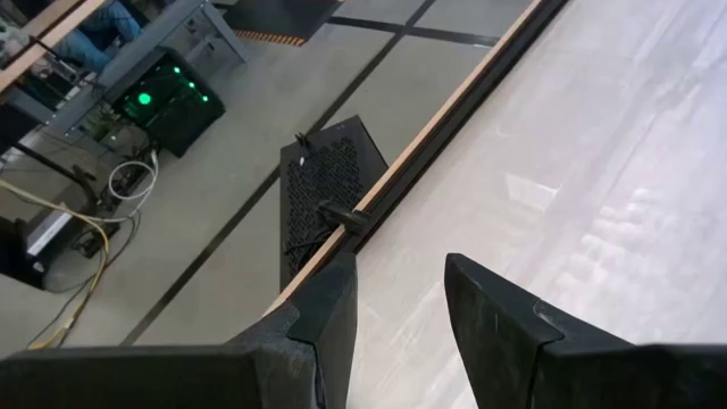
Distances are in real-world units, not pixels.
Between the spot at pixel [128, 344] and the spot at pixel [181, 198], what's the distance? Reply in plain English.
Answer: A straight line from the spot at pixel [128, 344] to the spot at pixel [181, 198] would be 2.7 ft long.
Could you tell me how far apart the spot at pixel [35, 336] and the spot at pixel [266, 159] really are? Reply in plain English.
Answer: Between the spot at pixel [35, 336] and the spot at pixel [266, 159], the distance is 5.2 ft.
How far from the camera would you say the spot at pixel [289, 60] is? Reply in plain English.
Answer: The distance between the lens and the spot at pixel [289, 60] is 8.1 ft.
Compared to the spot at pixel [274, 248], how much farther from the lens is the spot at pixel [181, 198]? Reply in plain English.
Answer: From the camera, the spot at pixel [181, 198] is more distant than the spot at pixel [274, 248] by 1.7 ft.
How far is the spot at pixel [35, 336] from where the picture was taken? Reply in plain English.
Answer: The spot at pixel [35, 336] is at a depth of 6.5 ft.
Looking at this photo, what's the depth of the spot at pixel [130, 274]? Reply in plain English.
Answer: The depth of the spot at pixel [130, 274] is 6.4 ft.
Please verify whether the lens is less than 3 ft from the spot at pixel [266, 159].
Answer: Nope.
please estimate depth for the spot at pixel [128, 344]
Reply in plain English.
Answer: From the viewpoint of this photo, the spot at pixel [128, 344] is 5.4 ft away.
